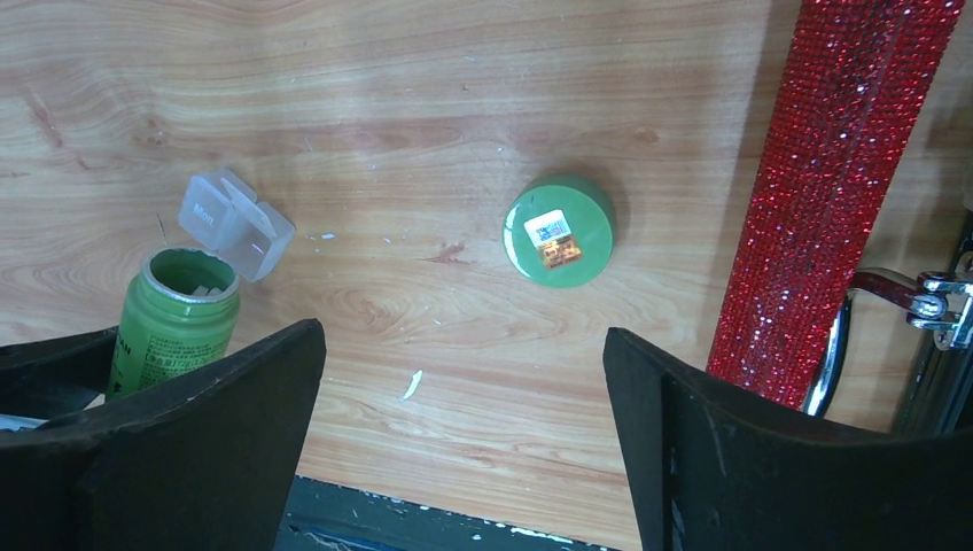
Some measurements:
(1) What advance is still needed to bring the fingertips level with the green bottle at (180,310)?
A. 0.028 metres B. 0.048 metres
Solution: B
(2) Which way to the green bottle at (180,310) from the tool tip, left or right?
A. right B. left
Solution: B
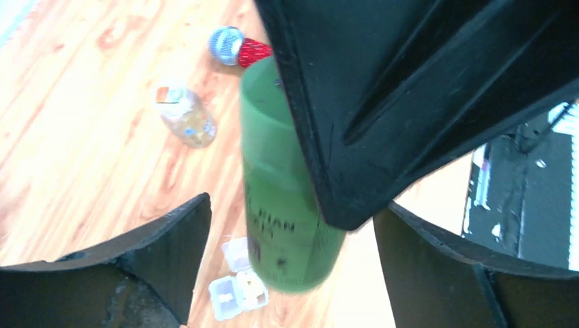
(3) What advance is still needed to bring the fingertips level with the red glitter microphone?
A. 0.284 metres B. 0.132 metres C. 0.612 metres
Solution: A
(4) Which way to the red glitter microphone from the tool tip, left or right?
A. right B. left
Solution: B
